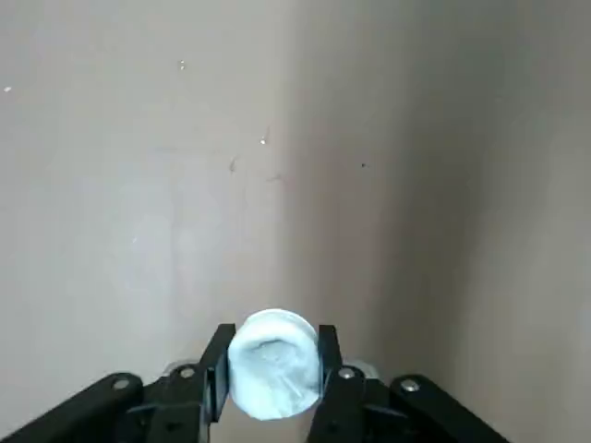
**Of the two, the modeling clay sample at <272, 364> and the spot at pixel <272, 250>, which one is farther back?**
spot at pixel <272, 250>

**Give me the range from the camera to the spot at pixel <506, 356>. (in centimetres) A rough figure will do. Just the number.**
38

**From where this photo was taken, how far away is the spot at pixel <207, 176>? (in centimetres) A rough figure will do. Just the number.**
34

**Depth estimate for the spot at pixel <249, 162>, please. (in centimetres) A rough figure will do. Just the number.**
34

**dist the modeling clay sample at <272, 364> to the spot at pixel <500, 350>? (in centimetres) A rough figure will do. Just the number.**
34

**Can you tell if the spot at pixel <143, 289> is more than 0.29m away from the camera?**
Yes.

